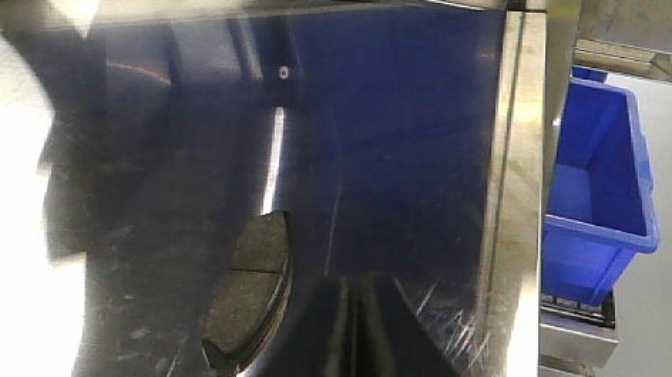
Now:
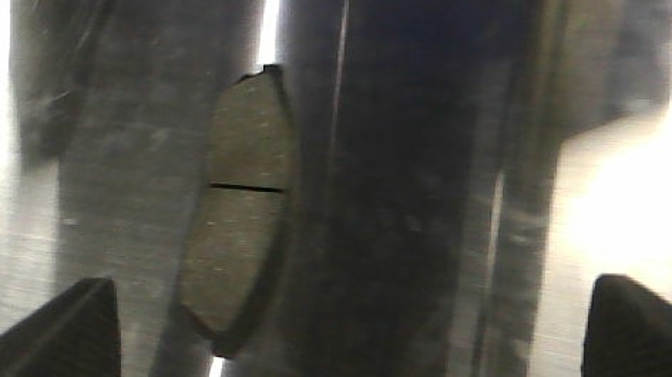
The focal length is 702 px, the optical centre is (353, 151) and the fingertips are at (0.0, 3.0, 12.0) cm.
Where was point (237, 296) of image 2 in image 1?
[243, 331]
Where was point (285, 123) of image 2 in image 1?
[288, 238]
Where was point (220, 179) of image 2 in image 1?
[240, 266]
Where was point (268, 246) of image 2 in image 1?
[269, 303]
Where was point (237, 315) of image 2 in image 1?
[241, 342]
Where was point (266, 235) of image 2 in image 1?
[268, 296]
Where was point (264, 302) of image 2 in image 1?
[260, 338]
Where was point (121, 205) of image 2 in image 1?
[167, 288]
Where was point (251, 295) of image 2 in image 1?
[252, 331]
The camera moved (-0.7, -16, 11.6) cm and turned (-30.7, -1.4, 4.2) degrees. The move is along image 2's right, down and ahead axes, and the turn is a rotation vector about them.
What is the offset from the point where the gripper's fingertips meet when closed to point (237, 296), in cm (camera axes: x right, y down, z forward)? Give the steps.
Match in image 1: (243, 331)
Lens distortion: small
With the camera's turn undone = (243, 331) rotated by (30.7, 1.4, -4.2) degrees = (260, -47)
Disparity in y = -47 - 296 = -343 px
Pixels from centre = -47 - 151 = -198 px
Depth = (focal length × move down - pixels from centre × move ahead) / disparity = (702 × (-16) - (-198) × 11.6) / (-343) = (-11232 - (-2296.8)) / (-343) = -8935.2 / (-343) = 26.1 cm
Right of the camera = (x - centre x) × depth / focal length = (237 - 353) × 26.1 / 702 = -4.3 cm
Down from the camera = (y - centre y) × depth / focal length = (296 - 151) × 26.1 / 702 = 5.4 cm
Offset = (right, down, depth) - fingertips = (-4.3, 5.4, 26.1) - (0.0, 3.0, 12.0) = (-4.3, 2.4, 14.1) cm
Between the fingers? no
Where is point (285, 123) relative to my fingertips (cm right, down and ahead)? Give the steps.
Match in image 1: (288, 238)
Lens distortion: small
With the camera's turn undone = (288, 238) rotated by (30.7, 1.4, -4.2) degrees = (293, -151)
Disparity in y = -151 - 123 = -274 px
Pixels from centre = -151 - 151 = -302 px
Depth = (focal length × move down - pixels from centre × move ahead) / disparity = (702 × (-16) - (-302) × 11.6) / (-274) = (-11232 - (-3503.2)) / (-274) = -7728.8 / (-274) = 28.2 cm
Right of the camera = (x - centre x) × depth / focal length = (285 - 353) × 28.2 / 702 = -2.7 cm
Down from the camera = (y - centre y) × depth / focal length = (123 - 151) × 28.2 / 702 = -1.1 cm
Offset = (right, down, depth) - fingertips = (-2.7, -1.1, 28.2) - (0.0, 3.0, 12.0) = (-2.7, -4.1, 16.2) cm
Between the fingers? no
